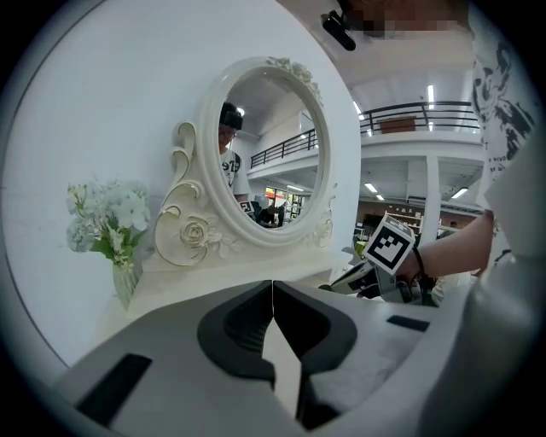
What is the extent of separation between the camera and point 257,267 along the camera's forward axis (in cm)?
34.6

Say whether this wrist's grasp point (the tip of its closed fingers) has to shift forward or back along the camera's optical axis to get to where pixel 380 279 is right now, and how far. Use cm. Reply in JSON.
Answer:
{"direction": "forward", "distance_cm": 5.8}

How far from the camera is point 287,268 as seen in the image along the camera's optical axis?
1.180 ft

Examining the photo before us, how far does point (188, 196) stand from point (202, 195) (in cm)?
3.1

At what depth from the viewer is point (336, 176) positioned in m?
0.54

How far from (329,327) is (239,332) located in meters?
0.05

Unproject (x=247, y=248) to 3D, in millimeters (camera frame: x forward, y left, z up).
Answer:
(350, 66, -84)

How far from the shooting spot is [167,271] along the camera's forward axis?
229mm

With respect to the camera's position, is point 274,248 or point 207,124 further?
point 274,248

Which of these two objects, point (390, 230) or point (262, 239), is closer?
point (390, 230)

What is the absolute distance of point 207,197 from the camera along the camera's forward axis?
0.859 ft

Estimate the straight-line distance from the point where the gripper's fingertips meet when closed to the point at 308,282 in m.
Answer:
0.40

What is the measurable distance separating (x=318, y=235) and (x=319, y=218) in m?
0.08

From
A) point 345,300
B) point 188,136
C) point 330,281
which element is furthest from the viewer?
point 330,281

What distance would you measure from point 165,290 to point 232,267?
0.17 m

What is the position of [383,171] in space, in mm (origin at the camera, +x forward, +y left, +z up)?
(2656, -2923, 1243)

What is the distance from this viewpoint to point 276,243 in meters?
0.39

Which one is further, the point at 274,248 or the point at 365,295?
the point at 274,248

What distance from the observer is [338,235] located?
2.379ft

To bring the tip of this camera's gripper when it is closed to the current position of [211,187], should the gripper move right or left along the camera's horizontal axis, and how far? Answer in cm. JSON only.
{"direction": "left", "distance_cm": 13.7}

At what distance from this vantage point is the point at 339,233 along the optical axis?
28.88 inches

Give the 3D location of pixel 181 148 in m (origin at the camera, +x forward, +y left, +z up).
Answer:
(0.214, 0.185, 0.144)

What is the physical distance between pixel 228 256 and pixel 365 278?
31.2 centimetres

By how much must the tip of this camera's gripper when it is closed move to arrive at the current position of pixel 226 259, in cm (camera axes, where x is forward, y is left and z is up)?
(20.5, 12.4, -5.1)

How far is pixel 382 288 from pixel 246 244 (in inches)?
12.50

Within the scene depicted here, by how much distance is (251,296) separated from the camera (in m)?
0.08

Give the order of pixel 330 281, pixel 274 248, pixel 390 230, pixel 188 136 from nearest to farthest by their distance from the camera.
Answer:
pixel 390 230 < pixel 188 136 < pixel 274 248 < pixel 330 281
